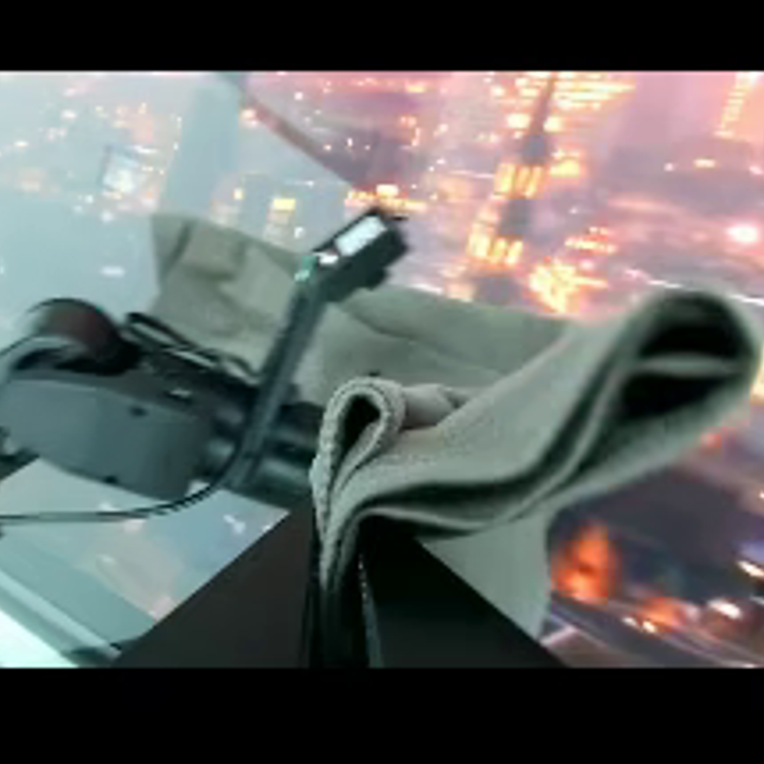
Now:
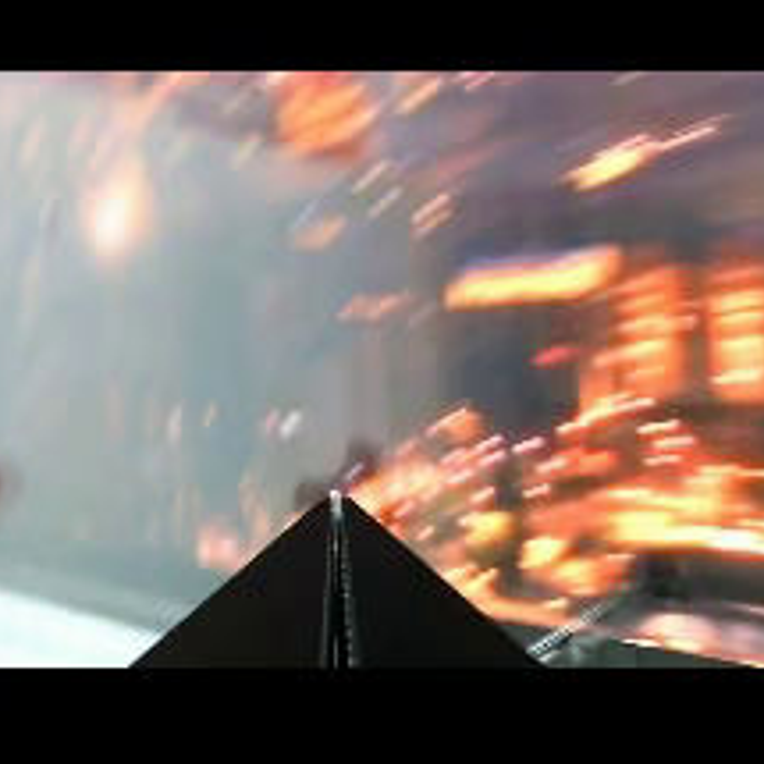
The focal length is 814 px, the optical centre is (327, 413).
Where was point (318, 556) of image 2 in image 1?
on the gripper
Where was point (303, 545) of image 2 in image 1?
on the gripper
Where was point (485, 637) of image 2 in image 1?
on the gripper
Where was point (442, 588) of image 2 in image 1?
on the gripper
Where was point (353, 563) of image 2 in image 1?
on the gripper
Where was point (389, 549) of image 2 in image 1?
on the gripper
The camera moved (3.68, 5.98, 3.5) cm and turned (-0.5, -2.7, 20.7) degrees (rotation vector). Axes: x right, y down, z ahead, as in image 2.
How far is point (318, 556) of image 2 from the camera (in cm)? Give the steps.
Match in image 1: it moves with the camera, so can't triangulate
Depth by eye ≈ 16.0 cm
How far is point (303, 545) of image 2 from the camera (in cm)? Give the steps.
Match in image 1: it moves with the camera, so can't triangulate
Depth by eye ≈ 16.5 cm
